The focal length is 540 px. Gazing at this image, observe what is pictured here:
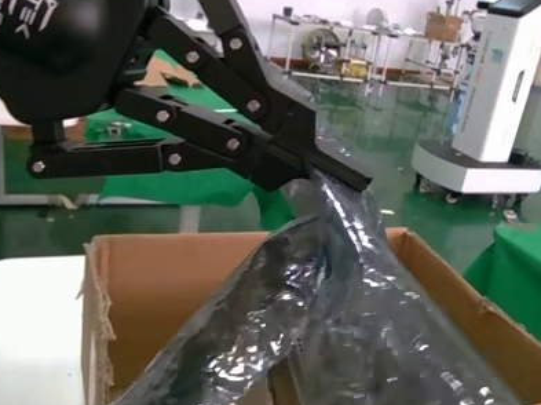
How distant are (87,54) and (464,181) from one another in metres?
2.963

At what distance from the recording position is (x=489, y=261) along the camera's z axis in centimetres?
106.7

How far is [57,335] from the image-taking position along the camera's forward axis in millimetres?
583

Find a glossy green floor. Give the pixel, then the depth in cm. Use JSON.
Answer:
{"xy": [431, 226], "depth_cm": 281.7}

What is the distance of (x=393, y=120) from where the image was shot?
4.747 meters

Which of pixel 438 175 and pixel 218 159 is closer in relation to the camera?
pixel 218 159

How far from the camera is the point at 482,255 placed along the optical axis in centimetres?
108.4

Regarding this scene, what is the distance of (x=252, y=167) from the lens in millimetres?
194

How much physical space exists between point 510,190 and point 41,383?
3.023m

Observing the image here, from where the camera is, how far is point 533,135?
485.7cm

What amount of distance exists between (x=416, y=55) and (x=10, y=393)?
5.602 metres

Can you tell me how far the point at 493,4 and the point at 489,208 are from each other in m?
1.145

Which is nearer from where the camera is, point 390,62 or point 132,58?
point 132,58

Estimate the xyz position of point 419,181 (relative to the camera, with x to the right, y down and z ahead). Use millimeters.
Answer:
(897, -132, 3263)

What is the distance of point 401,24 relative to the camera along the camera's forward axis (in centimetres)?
558.5

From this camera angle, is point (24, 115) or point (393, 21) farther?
point (393, 21)

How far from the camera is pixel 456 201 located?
3143mm

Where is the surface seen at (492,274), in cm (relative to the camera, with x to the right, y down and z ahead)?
(43.0, 13.9, 105.8)
